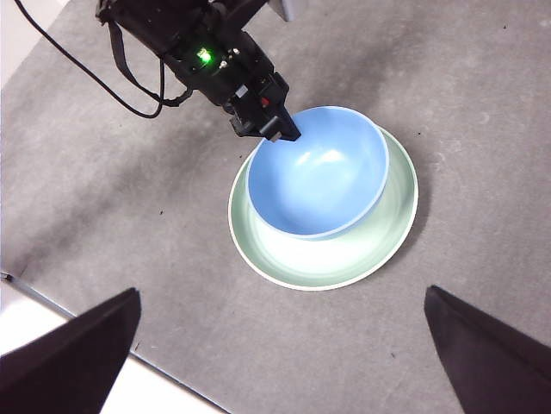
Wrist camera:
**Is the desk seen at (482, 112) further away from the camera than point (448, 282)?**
Yes.

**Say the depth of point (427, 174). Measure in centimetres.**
40.1 centimetres.

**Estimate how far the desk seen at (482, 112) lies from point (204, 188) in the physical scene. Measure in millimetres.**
325 millimetres.

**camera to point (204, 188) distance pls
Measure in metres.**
0.482 metres.

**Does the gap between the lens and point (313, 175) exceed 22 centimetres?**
Yes.

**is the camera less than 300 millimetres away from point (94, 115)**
No.

